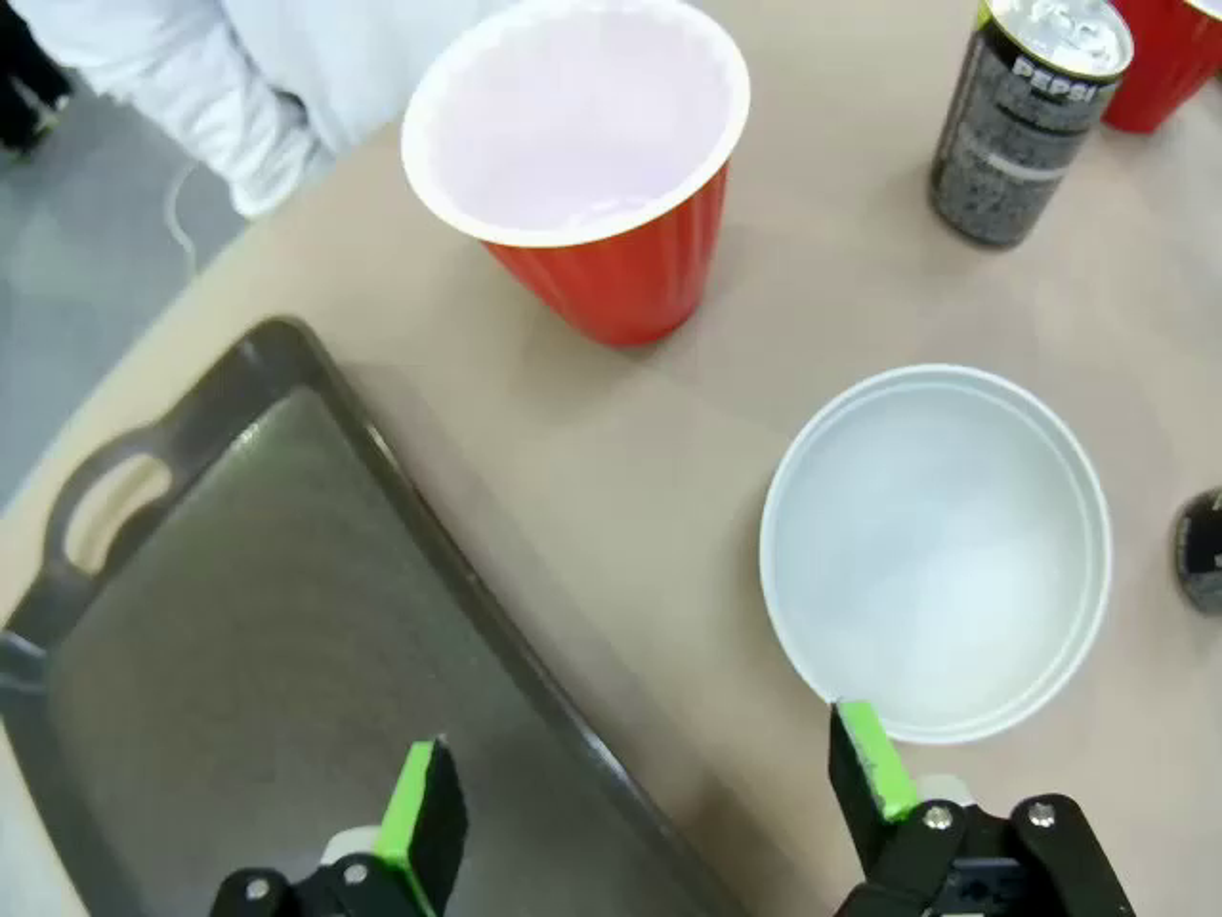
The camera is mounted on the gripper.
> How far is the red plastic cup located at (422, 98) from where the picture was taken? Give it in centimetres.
18.2 centimeters
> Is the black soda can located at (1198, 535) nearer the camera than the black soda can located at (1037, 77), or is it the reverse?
The black soda can located at (1037, 77)
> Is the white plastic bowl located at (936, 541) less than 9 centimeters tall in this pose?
Yes
